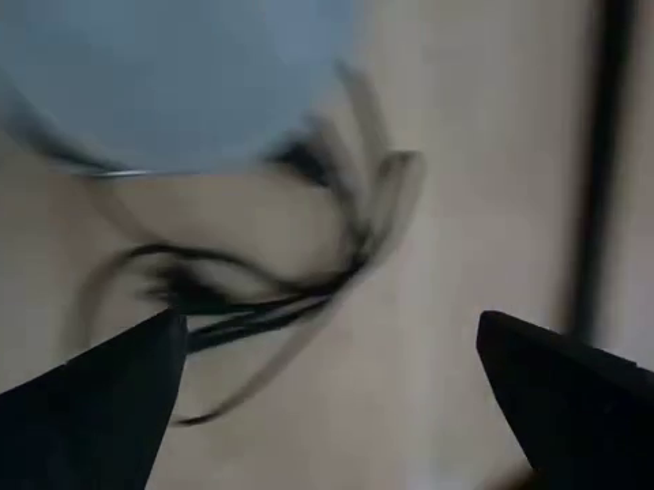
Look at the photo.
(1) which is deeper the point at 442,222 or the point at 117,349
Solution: The point at 442,222 is farther.
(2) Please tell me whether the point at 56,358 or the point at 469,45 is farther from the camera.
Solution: The point at 469,45 is the more distant one.
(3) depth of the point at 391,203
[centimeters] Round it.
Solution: Approximately 26 centimeters.
